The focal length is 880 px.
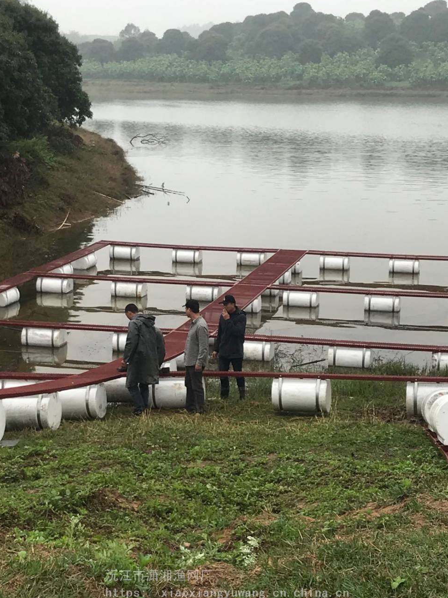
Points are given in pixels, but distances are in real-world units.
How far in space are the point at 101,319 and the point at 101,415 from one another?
25.5 ft

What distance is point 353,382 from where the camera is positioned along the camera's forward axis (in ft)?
43.6

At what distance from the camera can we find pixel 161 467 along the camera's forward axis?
28.6ft

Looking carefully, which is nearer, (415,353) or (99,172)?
(415,353)

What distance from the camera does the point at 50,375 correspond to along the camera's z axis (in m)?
12.0

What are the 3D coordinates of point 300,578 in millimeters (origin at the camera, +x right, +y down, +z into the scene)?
(531, 1945, 6119)

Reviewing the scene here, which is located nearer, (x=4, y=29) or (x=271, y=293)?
(x=271, y=293)

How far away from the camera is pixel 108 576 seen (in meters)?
6.11

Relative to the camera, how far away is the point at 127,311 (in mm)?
11428

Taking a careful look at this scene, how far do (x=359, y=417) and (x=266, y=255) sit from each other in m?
15.0

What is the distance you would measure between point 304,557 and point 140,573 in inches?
47.4

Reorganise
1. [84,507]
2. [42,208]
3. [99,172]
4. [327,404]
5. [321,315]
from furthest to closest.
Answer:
[99,172]
[42,208]
[321,315]
[327,404]
[84,507]

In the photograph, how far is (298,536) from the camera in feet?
22.9

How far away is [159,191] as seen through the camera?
132 ft

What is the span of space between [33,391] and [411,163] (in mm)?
44138

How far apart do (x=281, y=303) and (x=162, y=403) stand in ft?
28.7

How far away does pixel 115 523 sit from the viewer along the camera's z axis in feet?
24.2

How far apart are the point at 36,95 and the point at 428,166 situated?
26663 mm

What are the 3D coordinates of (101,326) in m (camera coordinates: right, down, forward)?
(-2.27, 0.51, 16.31)

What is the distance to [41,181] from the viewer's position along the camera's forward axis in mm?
30576

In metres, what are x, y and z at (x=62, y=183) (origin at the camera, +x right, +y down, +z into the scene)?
(-5.97, -4.28, 32.48)

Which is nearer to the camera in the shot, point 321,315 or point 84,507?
point 84,507

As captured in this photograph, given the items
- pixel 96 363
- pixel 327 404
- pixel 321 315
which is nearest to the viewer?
pixel 327 404
